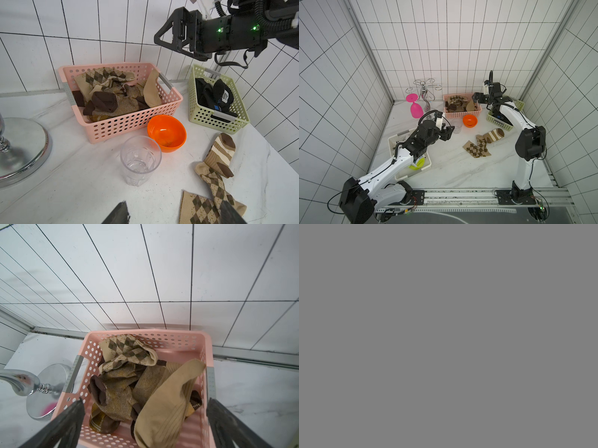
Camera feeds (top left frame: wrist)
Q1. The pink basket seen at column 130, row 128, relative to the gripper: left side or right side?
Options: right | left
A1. left

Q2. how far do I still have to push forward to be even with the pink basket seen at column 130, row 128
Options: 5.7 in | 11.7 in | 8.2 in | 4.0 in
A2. 11.7 in

